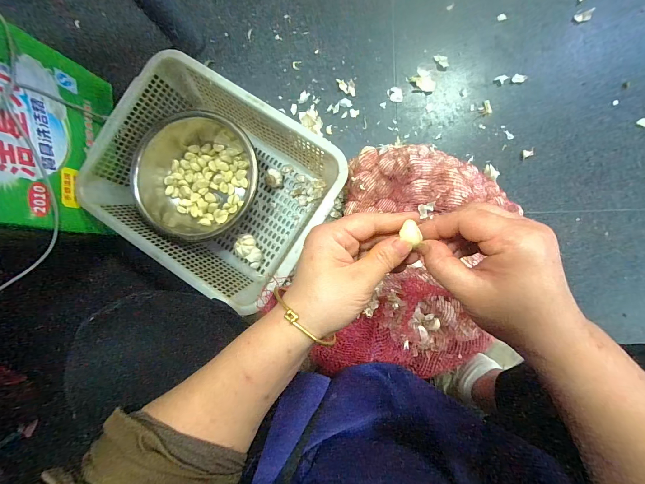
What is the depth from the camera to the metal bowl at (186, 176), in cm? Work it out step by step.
Edge pixels: (194, 111), (194, 242)
Physical span parallel to the image plane: about 29.5 cm
Span in pixels = 242 - 111 = 131 px
Focal length: about 300 px
Depth = focal length * physical span / span in pixels = 300 * 29.5 / 131 = 67.6 cm
